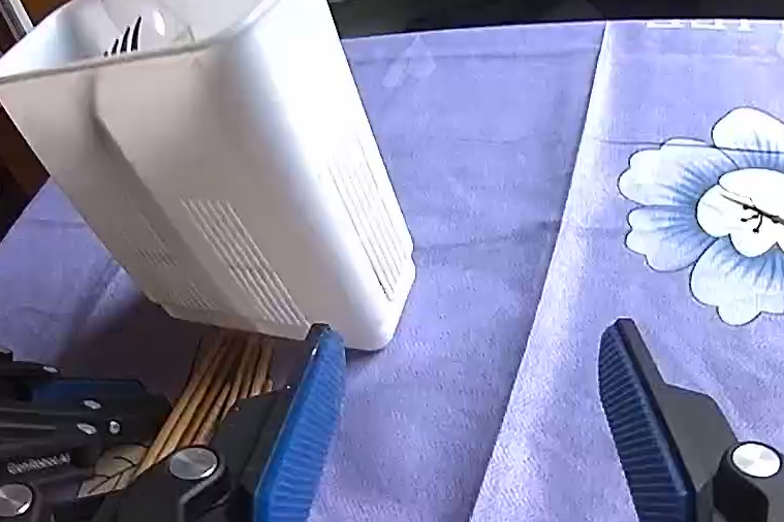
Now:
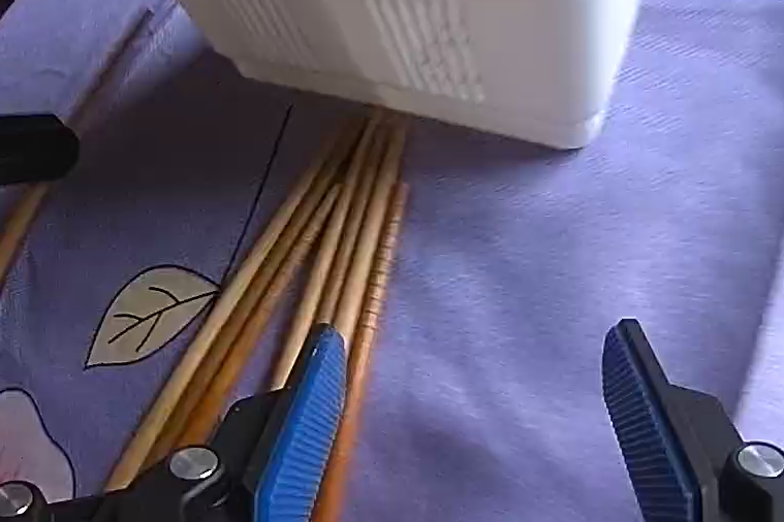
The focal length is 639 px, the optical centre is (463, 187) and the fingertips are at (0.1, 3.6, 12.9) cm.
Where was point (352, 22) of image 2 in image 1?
[225, 283]
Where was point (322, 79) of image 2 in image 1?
[218, 317]
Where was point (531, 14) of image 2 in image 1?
[312, 275]
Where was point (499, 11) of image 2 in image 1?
[296, 275]
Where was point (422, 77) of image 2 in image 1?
[273, 314]
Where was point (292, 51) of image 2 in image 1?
[196, 299]
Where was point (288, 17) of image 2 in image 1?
[189, 279]
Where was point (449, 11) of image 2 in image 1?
[273, 276]
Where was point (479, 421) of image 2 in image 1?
[320, 521]
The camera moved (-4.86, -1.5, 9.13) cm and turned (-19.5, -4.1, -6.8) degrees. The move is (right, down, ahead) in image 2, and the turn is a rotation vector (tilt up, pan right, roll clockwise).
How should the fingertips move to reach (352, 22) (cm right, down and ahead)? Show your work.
Match in image 1: (225, 283)
Lens distortion: too large to triangulate
Depth by eye ≈ 14.7 cm
Right of the camera = (x − centre x) × depth / focal length = (352 − 463) × 14.7 / 639 = -2.6 cm
Down from the camera = (y − centre y) × depth / focal length = (22 − 187) × 14.7 / 639 = -3.8 cm
Offset = (right, down, depth) − fingertips = (-2.6, -3.8, 14.7) − (0.1, 3.6, 12.9) = (-2.7, -7.4, 1.8) cm
Between the fingers? no
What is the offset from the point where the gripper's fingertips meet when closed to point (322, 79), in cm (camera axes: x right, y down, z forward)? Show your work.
Match in image 1: (218, 317)
Lens distortion: too large to triangulate
Depth by eye ≈ 18.2 cm
Right of the camera = (x − centre x) × depth / focal length = (322 − 463) × 18.2 / 639 = -4.0 cm
Down from the camera = (y − centre y) × depth / focal length = (79 − 187) × 18.2 / 639 = -3.1 cm
Offset = (right, down, depth) − fingertips = (-4.0, -3.1, 18.2) − (0.1, 3.6, 12.9) = (-4.1, -6.7, 5.3) cm
Between the fingers? no
